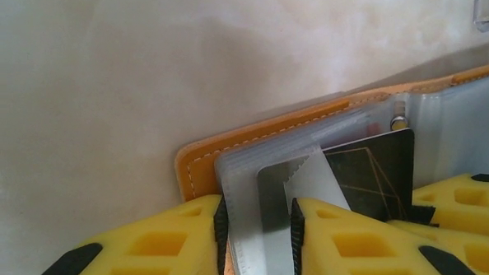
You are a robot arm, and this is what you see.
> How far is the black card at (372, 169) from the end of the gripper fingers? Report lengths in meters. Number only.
0.04
